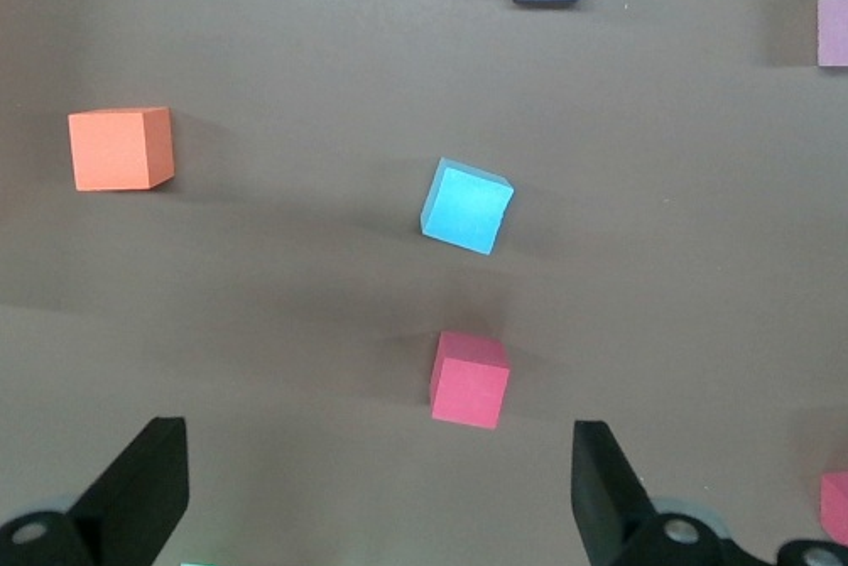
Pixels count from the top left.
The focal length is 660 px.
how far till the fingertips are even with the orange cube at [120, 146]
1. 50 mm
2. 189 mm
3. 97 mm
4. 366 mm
4
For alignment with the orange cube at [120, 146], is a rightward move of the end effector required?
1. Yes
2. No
2
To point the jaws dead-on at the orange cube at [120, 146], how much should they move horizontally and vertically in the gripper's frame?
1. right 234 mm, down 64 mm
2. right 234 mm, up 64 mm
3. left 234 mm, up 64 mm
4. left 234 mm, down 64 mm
3
